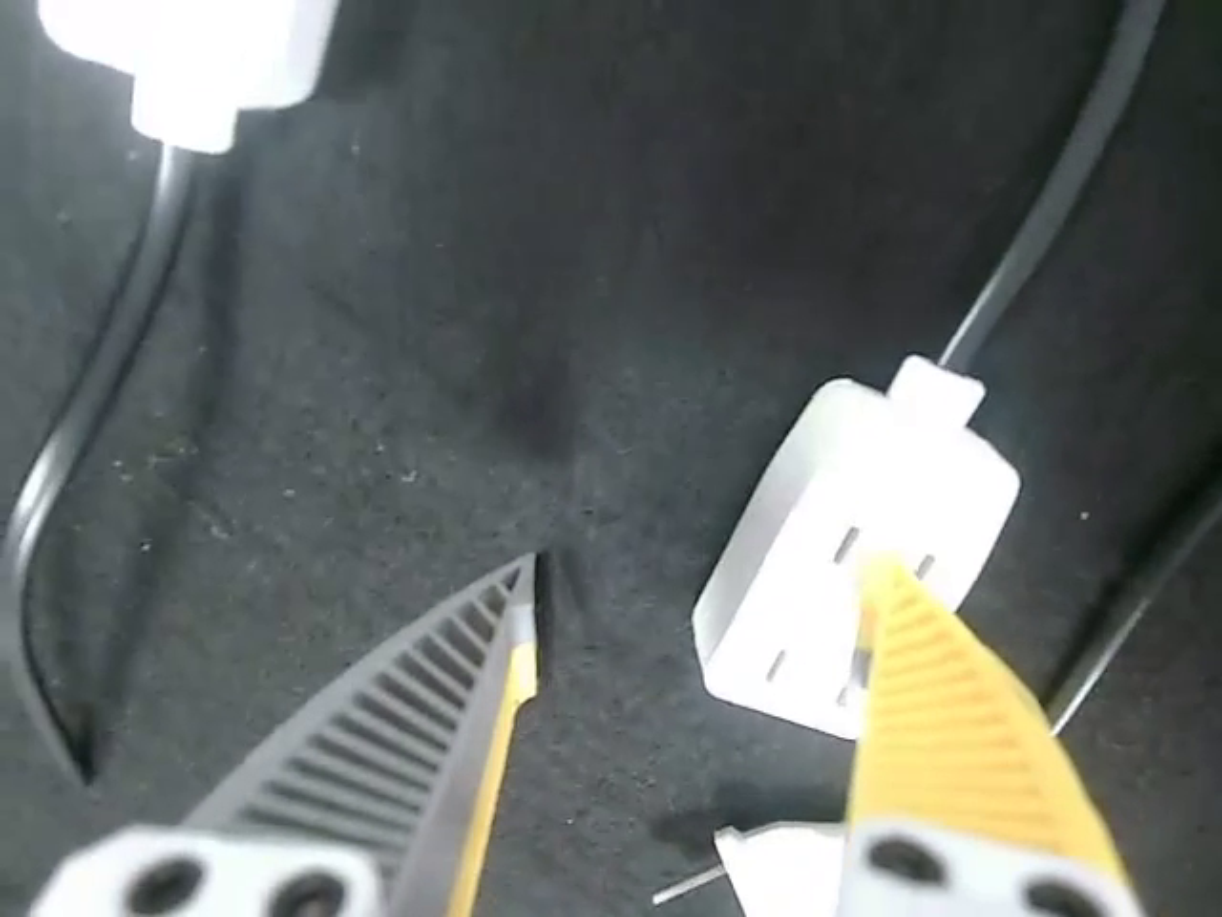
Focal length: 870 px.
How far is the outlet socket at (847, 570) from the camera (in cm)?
11.8
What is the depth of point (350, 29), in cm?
9.5
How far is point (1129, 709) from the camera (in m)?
0.139
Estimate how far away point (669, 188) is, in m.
0.103
